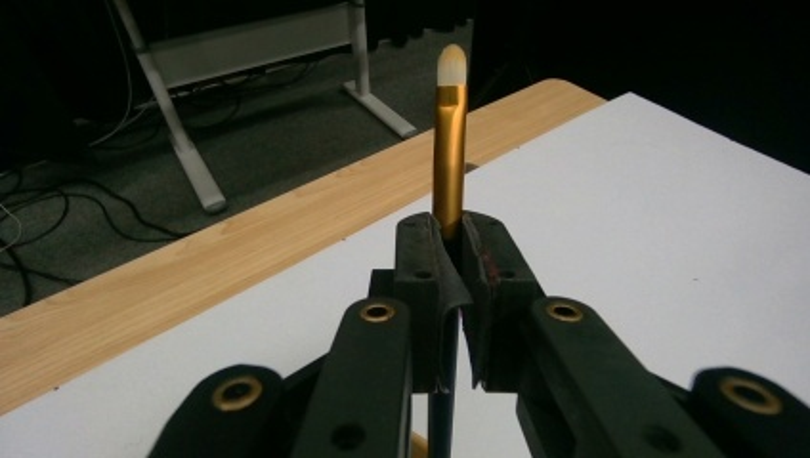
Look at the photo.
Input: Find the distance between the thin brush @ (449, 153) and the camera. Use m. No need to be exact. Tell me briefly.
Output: Looking through the camera, the thin brush @ (449, 153) is about 0.10 meters away.
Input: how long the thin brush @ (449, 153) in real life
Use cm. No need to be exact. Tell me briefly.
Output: From one end to the other, the thin brush @ (449, 153) is roughly 5 centimeters.
